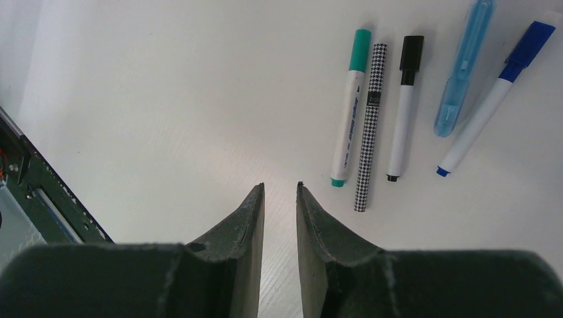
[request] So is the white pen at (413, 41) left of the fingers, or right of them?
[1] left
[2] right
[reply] 2
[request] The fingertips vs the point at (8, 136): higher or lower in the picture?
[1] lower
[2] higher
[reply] 1
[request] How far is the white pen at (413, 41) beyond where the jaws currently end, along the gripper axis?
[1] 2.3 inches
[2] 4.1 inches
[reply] 2
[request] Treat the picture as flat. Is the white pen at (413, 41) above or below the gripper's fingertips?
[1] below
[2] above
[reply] 2
